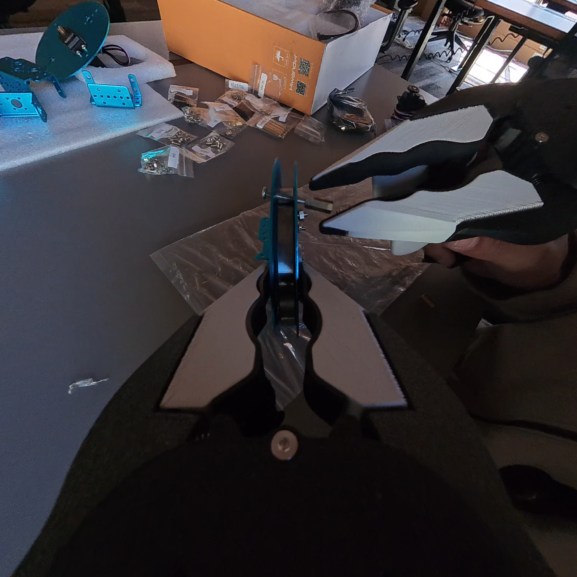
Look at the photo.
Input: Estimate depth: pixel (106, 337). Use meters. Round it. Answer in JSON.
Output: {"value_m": 0.18}
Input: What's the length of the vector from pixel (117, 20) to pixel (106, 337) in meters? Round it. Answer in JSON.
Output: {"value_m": 1.59}
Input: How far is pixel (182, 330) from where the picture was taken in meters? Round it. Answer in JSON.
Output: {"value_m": 0.09}
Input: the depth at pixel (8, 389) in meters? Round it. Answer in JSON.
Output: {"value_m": 0.16}
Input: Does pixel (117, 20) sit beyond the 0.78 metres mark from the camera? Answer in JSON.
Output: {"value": true}
